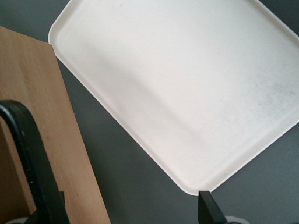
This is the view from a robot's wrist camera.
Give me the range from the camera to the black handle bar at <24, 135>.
10.6 centimeters.
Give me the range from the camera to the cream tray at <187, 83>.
34.9 centimeters.
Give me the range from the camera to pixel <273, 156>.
33.2 centimeters.
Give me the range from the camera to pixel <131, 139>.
38.1 centimeters.
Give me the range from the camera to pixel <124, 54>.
36.8 centimeters.
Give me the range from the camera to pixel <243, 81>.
33.1 centimeters.
